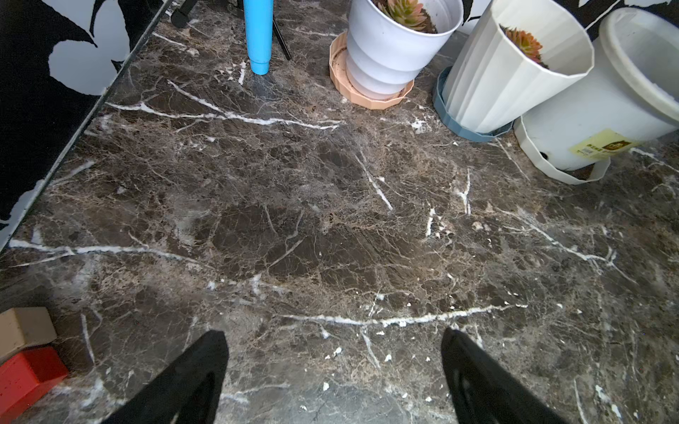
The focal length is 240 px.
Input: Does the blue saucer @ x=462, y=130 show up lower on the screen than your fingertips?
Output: No.
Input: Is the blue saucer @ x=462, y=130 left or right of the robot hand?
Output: Right, no doubt.
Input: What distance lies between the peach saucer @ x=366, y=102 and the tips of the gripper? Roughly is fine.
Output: I estimate 0.31 m.
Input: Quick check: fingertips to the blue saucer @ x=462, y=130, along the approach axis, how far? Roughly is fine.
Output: Around 0.31 m to go.
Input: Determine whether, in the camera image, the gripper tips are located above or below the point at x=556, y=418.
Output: In the camera image, the gripper tips are above the point at x=556, y=418.
